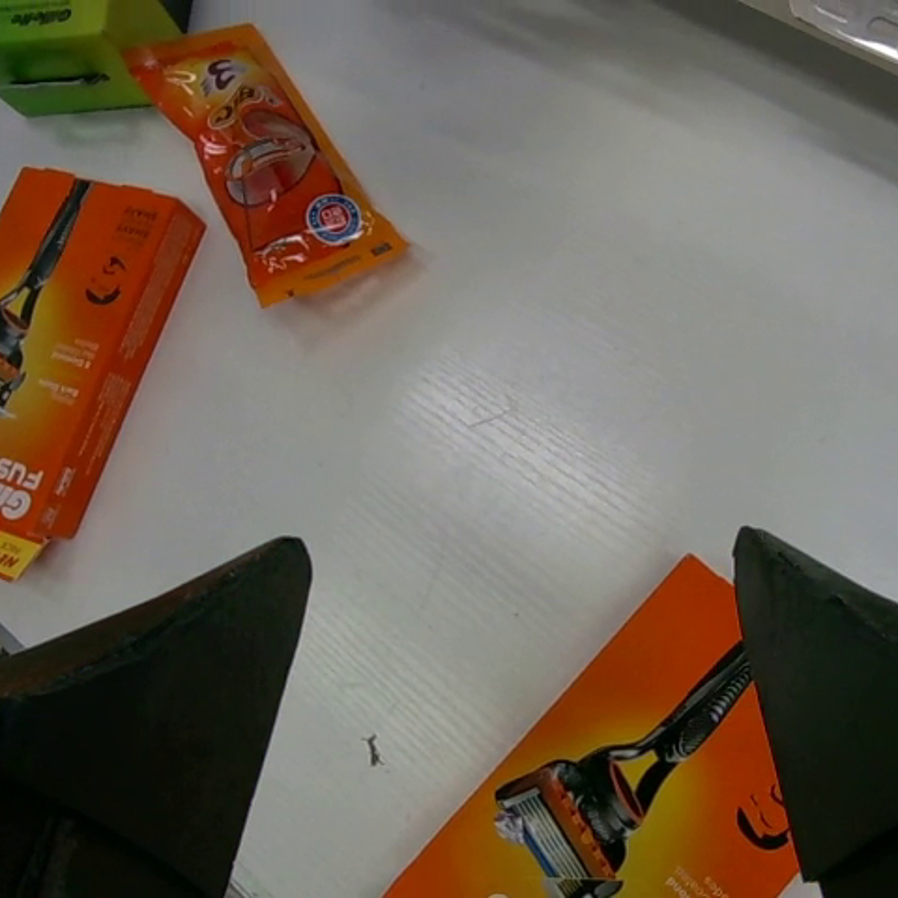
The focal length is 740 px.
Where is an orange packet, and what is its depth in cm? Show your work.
Pixel: (302, 216)
Edges: (208, 185), (319, 123)
Apparent size = √((319 − 208)² + (185 − 123)²) = 127 px
Real size ≈ 6.4 cm
Depth = focal length × real size / apparent size = 740 × 6.4 / 127 = 37.3 cm
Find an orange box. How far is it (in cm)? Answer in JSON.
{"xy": [638, 794], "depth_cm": 25.9}
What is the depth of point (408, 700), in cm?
30.5
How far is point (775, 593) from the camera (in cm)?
12.2
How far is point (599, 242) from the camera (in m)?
0.341
